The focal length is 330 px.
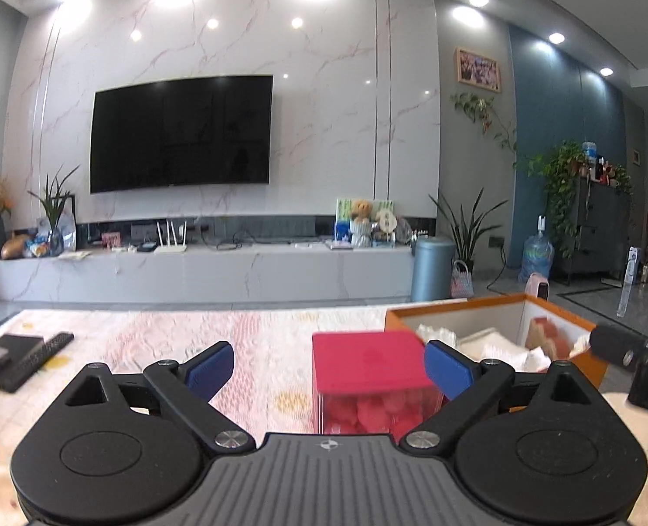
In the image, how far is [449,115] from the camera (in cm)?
203.8

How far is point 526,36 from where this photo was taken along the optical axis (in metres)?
1.946

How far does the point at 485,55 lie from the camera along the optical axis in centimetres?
195.1

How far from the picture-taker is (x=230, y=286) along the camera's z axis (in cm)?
178.7

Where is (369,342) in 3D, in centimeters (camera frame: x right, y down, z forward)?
(4.8, 8.4, 33.5)

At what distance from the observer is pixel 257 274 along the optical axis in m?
1.801

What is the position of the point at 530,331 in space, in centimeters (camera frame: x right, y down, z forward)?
(33.2, 11.0, 44.2)

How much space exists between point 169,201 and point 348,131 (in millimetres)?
1200

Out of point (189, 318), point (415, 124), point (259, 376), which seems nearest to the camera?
point (259, 376)

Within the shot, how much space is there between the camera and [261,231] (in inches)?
79.03

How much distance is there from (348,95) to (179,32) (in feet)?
3.995

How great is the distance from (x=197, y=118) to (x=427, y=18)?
176.5cm

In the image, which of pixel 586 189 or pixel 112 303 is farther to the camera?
pixel 586 189

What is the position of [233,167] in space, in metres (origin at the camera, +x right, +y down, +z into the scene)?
(-0.522, -0.553, 1.786)

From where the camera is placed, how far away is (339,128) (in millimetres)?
1925

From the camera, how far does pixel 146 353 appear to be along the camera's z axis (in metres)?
0.485

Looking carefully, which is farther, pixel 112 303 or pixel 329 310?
pixel 112 303

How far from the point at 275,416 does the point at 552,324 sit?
427 mm

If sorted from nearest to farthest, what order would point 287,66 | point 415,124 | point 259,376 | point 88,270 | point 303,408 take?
point 303,408 < point 259,376 < point 88,270 < point 287,66 < point 415,124

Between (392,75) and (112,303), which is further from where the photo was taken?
(392,75)

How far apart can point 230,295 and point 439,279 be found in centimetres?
119.1

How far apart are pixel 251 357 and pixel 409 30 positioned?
232.9 centimetres

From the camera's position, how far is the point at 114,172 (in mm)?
1645
